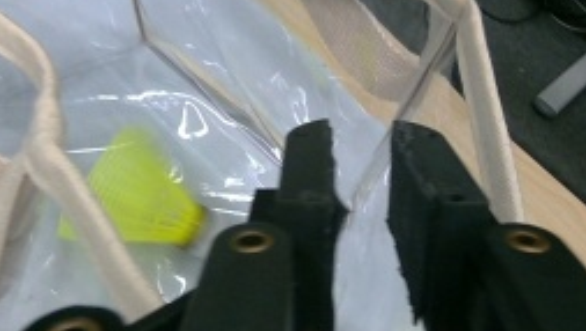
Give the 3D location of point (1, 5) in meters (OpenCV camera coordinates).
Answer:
(-0.206, -0.113, 0.358)

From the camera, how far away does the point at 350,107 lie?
14.67 inches

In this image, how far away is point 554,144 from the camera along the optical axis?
1.249m

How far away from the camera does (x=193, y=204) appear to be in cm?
30.5

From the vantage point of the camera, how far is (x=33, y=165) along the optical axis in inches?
4.21

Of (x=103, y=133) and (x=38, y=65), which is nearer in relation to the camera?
(x=38, y=65)

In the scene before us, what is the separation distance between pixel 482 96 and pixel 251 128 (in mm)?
230

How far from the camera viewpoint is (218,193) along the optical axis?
1.045 feet

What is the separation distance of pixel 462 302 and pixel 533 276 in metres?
0.020

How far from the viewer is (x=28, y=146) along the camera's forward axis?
10.9 centimetres

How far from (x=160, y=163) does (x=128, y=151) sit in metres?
0.021

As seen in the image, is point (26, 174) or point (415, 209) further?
point (26, 174)

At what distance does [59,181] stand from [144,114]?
247 mm

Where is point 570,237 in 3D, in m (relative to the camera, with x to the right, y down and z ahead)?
(0.210, 0.054, 0.373)

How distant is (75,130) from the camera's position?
32.0 cm

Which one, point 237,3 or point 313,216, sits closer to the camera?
point 313,216

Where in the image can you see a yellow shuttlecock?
(142, 197)

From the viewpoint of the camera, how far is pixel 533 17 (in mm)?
1487
